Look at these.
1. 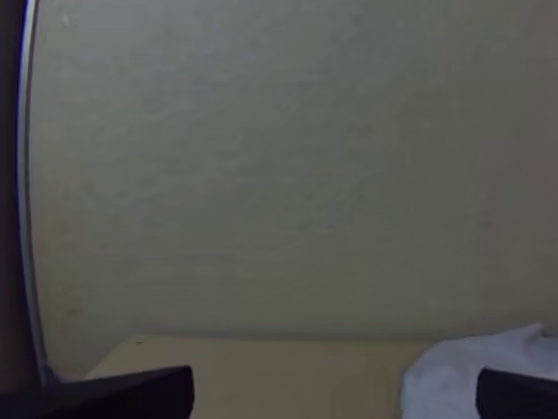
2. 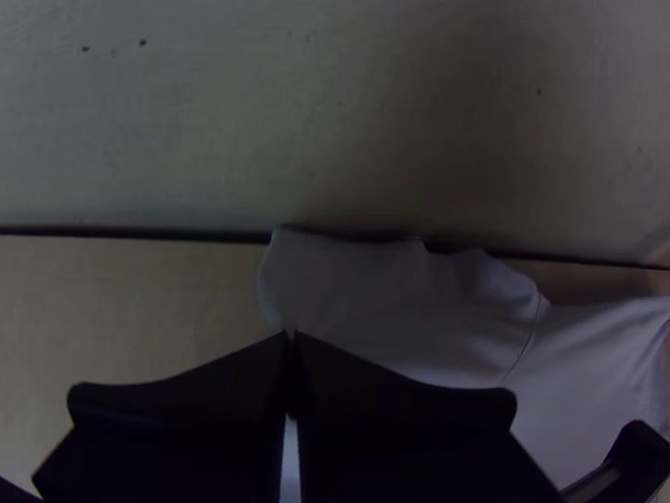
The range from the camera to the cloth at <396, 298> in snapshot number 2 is 209 mm.
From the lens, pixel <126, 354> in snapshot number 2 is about 158 mm away.
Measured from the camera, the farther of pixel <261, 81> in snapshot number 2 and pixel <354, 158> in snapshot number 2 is pixel <354, 158> in snapshot number 2.
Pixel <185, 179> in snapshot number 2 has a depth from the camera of 176 mm.
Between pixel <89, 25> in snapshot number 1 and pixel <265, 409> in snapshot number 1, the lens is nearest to pixel <265, 409> in snapshot number 1.
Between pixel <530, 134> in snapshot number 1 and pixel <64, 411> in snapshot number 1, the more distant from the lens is pixel <530, 134> in snapshot number 1.
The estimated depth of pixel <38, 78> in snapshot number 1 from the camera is 572 mm.
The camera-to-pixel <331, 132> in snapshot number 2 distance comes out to 158 mm.
